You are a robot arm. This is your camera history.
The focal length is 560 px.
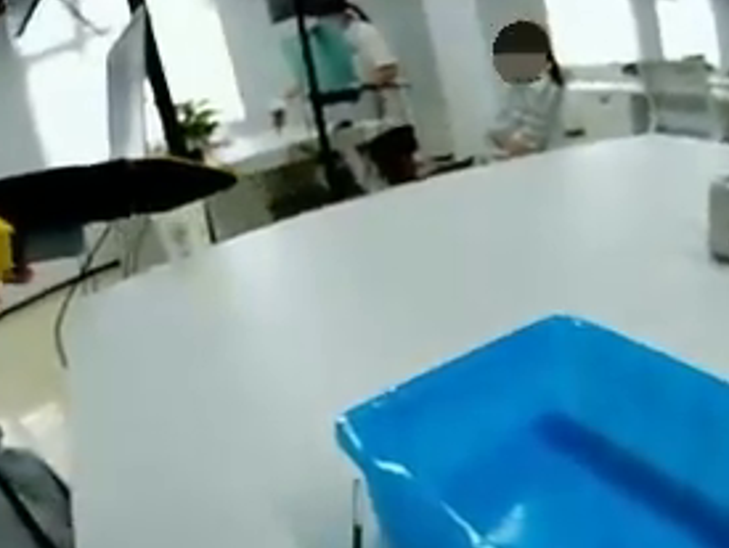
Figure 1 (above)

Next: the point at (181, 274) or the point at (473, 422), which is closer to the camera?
The point at (473, 422), it seems.
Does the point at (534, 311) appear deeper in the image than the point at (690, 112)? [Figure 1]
No.
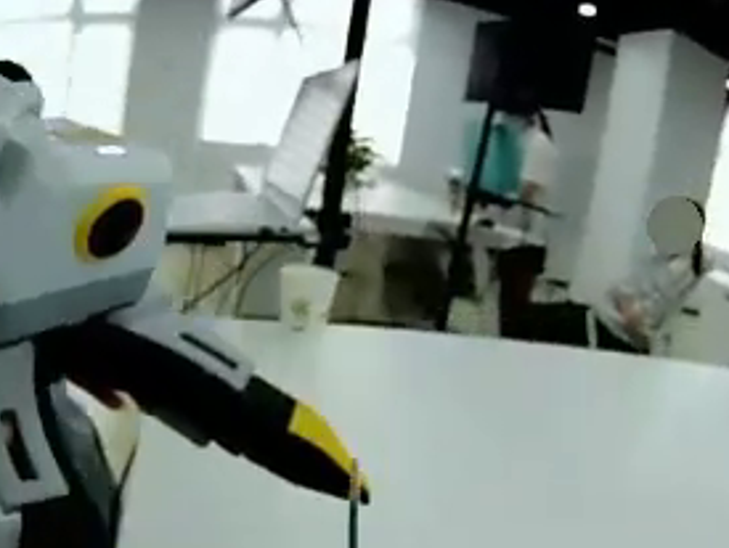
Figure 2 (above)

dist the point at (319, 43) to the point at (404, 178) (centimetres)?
Estimated: 124 cm.
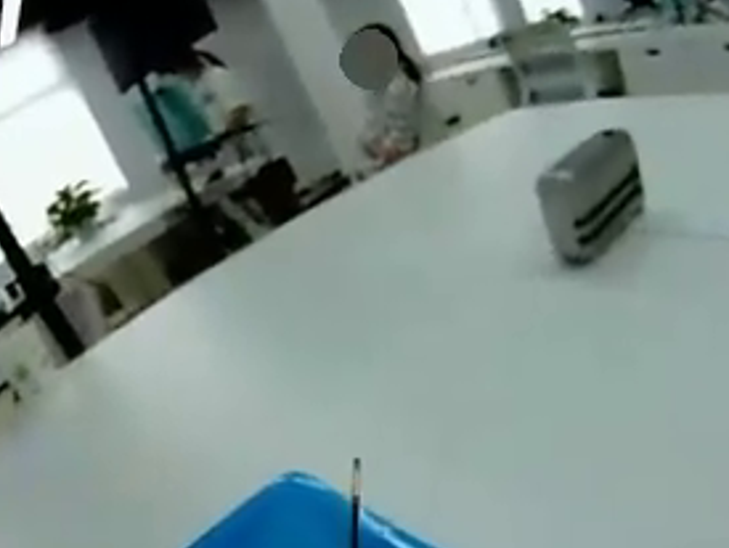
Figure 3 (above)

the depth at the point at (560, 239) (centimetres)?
Its depth is about 37 cm.
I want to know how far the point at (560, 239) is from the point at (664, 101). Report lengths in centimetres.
About 60 cm apart.
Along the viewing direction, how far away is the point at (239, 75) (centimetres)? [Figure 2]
That's 393 cm.
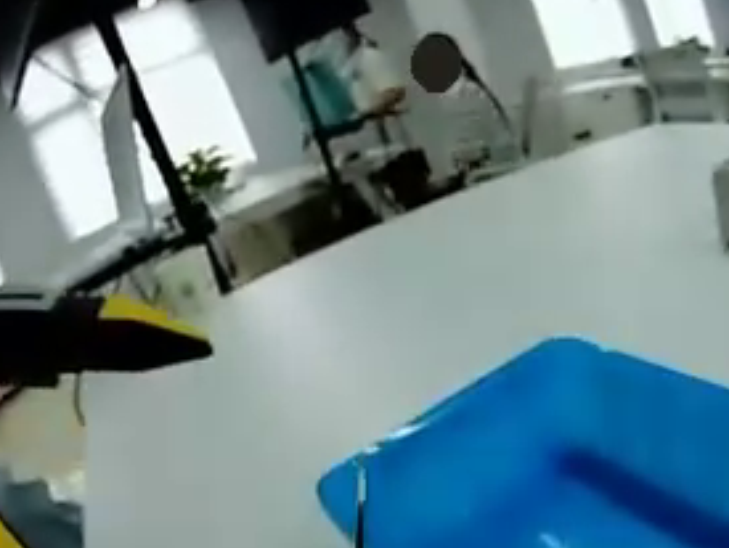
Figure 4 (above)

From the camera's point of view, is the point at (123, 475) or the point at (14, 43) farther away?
I'd go with the point at (14, 43).
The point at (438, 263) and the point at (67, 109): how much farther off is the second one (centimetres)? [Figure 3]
319 cm behind.
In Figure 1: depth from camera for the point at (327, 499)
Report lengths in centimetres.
About 23 cm.
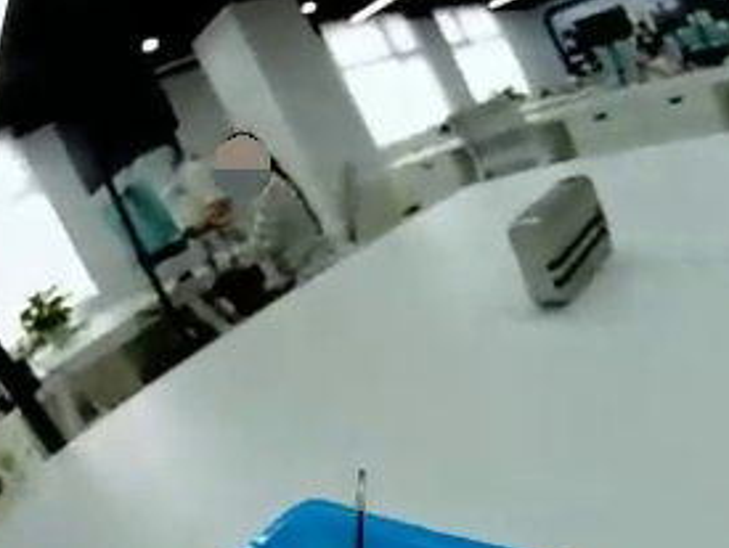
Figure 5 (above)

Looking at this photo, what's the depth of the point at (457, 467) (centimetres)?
The camera is 25 cm from the point at (457, 467).
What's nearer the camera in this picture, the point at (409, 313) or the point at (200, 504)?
the point at (200, 504)
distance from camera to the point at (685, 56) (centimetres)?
403 cm from the camera.
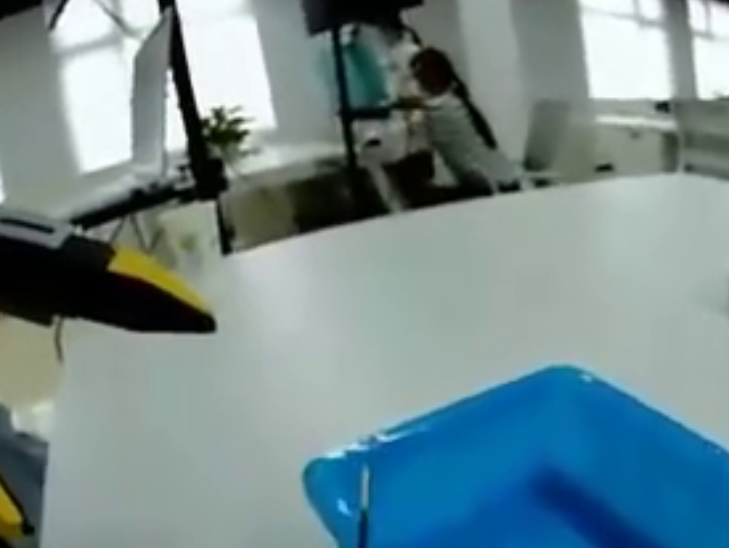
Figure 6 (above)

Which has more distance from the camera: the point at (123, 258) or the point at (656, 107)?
The point at (656, 107) is the more distant one.
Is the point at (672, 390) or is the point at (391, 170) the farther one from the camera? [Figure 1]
The point at (391, 170) is further away.
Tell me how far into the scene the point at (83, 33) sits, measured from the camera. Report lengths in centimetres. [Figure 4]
363 cm from the camera.
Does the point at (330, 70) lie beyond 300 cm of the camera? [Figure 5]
Yes.
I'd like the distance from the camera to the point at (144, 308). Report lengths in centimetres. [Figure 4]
The point at (144, 308) sits about 21 cm away.
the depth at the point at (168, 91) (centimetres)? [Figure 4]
Maybe 393 cm.
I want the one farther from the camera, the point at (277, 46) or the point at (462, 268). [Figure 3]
That's the point at (277, 46).
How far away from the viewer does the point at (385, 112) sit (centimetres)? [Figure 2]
Roughly 418 cm.
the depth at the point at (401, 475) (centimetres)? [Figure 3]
I'd say 24 cm.
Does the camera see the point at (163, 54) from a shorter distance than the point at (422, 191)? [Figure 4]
No.
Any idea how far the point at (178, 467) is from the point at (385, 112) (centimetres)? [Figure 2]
Around 406 cm, point to point.
